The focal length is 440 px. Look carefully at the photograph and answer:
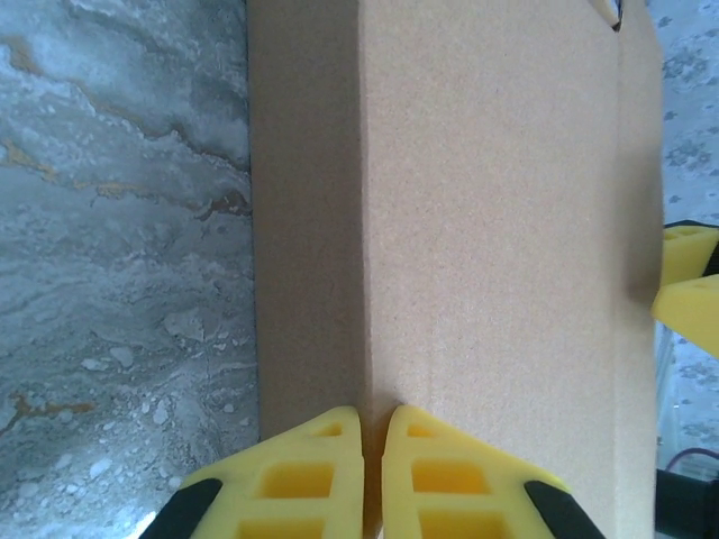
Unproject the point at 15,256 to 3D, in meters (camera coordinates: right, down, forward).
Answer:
(-0.067, -0.003, 0.084)

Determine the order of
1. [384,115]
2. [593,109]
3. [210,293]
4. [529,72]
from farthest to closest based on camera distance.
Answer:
1. [593,109]
2. [529,72]
3. [210,293]
4. [384,115]

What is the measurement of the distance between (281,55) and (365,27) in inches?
1.03

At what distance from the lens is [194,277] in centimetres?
11.1

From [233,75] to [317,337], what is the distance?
7.4 cm

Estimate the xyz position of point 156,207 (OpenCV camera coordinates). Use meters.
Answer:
(-0.049, -0.015, 0.104)

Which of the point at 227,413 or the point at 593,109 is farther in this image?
the point at 593,109

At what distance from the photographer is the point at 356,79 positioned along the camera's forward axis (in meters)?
0.09

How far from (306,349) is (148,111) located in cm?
6.7

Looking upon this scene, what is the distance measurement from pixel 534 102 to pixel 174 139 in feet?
0.35

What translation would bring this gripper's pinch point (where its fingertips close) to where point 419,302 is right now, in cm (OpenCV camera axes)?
(1.1, -2.8, 0.7)

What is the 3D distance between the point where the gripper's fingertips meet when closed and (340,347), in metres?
0.02

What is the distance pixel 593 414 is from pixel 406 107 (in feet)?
0.51

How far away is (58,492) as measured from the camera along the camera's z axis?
0.09 meters

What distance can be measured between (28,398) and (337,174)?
0.249 feet

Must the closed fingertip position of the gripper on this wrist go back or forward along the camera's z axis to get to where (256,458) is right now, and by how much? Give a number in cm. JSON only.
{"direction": "back", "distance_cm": 2.4}

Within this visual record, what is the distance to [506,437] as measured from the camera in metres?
0.13

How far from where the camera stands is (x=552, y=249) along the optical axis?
5.91 inches

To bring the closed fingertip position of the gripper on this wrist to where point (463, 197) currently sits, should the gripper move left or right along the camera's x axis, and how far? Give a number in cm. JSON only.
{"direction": "right", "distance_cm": 2.4}

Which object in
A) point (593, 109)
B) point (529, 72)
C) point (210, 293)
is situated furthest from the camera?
point (593, 109)

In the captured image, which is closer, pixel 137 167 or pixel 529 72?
pixel 137 167

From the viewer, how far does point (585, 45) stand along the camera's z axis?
0.553 ft

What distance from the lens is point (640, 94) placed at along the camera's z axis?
21.9cm

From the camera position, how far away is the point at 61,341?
8.9 cm

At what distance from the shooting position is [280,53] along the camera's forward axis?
106mm

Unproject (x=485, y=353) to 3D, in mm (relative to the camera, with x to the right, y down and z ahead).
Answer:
(33, 23, 120)

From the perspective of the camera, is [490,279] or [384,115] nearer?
[384,115]
